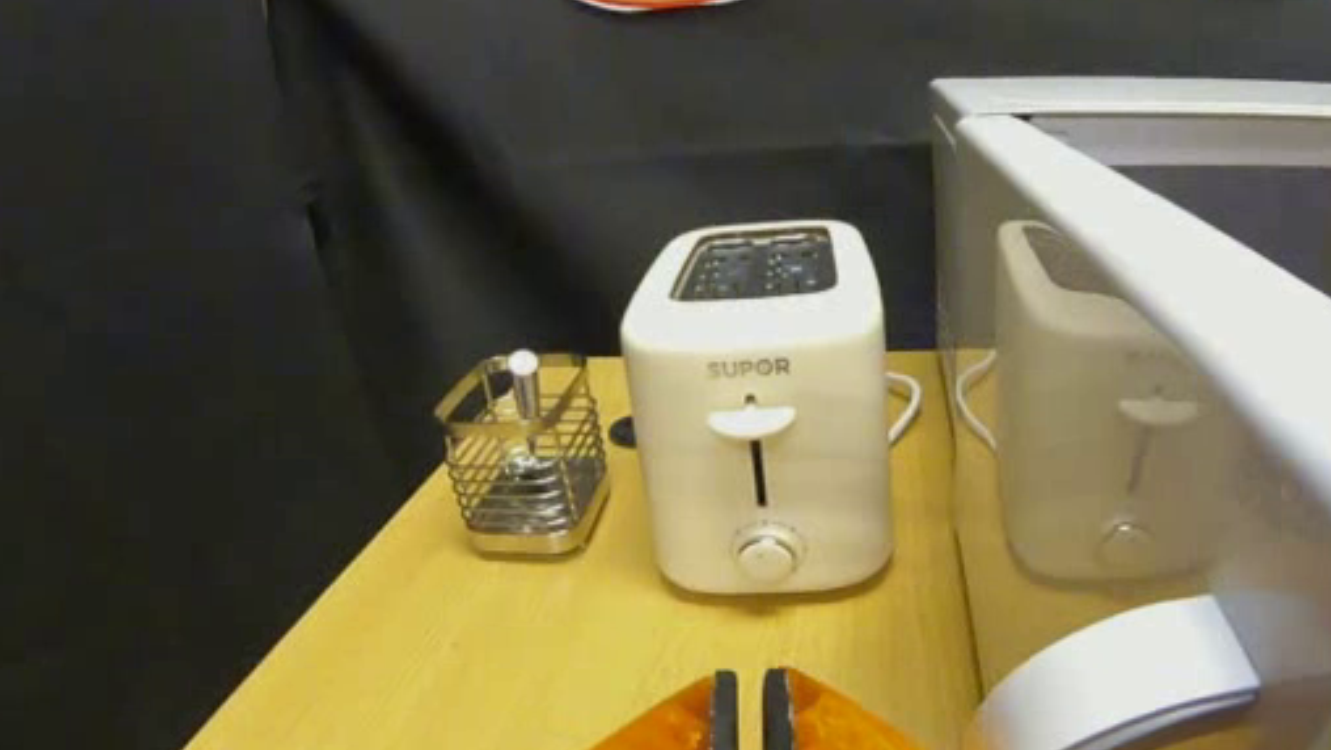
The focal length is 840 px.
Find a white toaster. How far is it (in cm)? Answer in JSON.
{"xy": [748, 334], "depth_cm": 33.4}
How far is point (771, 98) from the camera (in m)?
0.694
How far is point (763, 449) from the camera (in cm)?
34.4
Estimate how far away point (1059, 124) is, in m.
0.337
